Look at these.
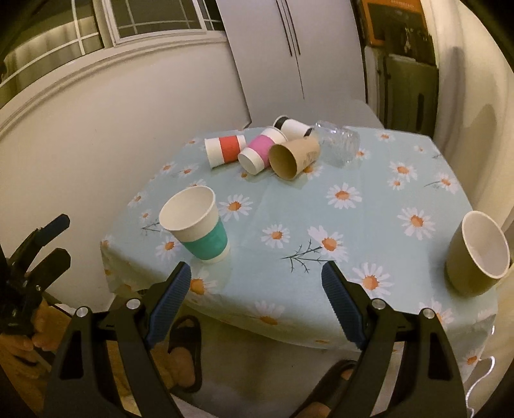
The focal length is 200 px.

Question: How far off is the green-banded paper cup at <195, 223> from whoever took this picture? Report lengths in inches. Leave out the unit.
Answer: 8.0

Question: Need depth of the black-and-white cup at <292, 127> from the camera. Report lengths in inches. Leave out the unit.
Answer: 15.7

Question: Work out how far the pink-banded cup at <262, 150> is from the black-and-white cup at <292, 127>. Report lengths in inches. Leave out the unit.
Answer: 4.0

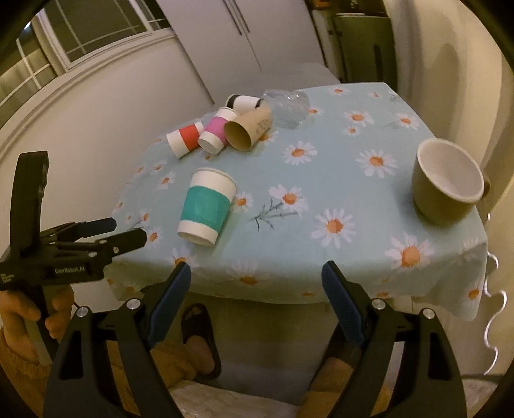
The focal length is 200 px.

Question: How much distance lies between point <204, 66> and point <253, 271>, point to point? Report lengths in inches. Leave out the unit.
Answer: 66.0

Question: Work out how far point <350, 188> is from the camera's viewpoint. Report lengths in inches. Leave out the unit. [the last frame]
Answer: 9.6

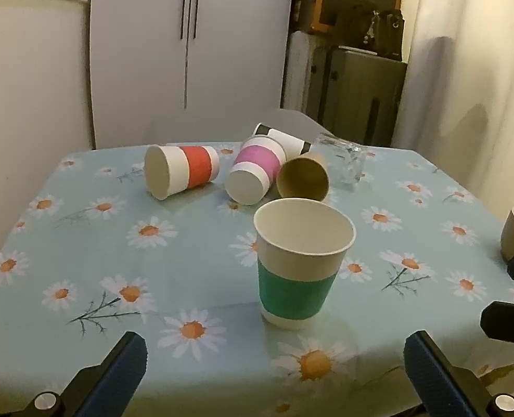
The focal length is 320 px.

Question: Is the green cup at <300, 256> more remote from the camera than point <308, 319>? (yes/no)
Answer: No

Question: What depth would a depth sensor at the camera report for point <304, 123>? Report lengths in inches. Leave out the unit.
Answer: 38.4

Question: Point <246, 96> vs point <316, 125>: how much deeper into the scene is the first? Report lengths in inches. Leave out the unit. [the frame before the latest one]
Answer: 2.1

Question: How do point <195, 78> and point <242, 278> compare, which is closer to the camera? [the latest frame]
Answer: point <242, 278>

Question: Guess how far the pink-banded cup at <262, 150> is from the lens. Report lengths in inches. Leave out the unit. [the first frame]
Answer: 14.4

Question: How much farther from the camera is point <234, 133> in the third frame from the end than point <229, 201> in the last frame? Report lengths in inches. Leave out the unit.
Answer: 6.3

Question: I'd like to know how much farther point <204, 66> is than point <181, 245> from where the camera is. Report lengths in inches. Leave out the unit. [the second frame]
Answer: 37.5

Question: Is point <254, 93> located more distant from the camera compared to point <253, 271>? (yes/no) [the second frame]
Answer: Yes

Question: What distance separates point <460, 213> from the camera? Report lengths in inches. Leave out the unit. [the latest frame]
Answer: 18.3

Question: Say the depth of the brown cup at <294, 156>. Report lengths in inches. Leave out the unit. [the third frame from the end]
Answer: 12.4

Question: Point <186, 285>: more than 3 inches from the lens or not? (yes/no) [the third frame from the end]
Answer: Yes

